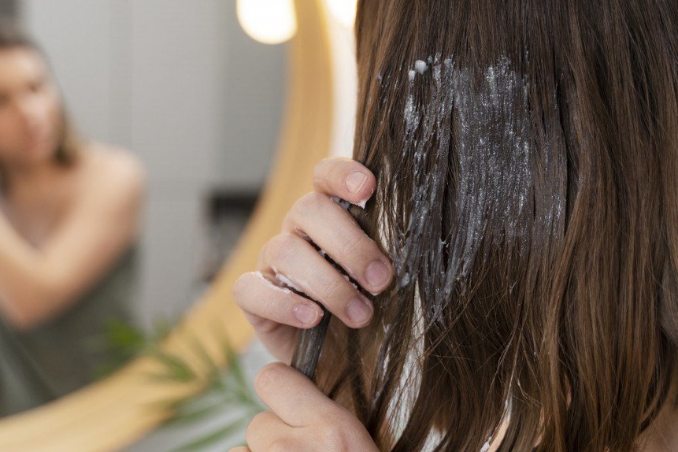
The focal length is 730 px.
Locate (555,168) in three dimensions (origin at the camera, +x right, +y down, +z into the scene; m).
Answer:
(0.11, -0.03, 0.37)

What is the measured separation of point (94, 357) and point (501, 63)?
0.63 meters

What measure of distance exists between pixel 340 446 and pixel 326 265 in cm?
10

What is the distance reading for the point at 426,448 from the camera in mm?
460

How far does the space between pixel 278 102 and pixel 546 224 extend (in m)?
0.59

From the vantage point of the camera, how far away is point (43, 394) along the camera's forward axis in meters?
0.81

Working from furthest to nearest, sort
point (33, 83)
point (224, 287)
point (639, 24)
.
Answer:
1. point (224, 287)
2. point (33, 83)
3. point (639, 24)

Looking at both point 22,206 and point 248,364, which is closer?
point 22,206

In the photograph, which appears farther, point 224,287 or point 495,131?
point 224,287

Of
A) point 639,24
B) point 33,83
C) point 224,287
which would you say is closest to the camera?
point 639,24

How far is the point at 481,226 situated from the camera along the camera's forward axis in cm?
39

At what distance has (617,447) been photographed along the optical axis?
418 mm

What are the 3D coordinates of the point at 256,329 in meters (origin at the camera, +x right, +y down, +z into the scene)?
(-0.06, 0.07, 0.51)

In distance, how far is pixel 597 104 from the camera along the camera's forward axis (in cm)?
36

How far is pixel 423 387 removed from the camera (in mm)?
432

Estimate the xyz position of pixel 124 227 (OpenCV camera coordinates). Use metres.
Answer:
(-0.25, 0.00, 0.83)

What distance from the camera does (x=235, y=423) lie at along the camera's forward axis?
2.91 feet

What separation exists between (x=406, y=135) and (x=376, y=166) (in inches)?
1.0

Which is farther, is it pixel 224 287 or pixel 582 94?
pixel 224 287

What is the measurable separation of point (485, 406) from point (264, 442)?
0.42 feet

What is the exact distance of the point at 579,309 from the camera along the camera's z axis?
0.38 meters

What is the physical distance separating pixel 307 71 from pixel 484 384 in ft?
1.93

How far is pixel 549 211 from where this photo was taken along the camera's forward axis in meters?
0.38
